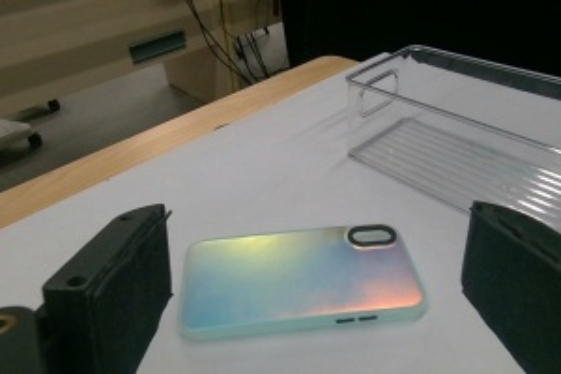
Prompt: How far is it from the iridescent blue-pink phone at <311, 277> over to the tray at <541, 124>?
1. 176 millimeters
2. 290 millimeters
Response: 2. 290 millimeters

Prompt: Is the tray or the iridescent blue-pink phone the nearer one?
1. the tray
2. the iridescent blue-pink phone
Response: 2. the iridescent blue-pink phone

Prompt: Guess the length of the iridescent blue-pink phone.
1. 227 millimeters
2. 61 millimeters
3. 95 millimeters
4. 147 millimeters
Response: 4. 147 millimeters

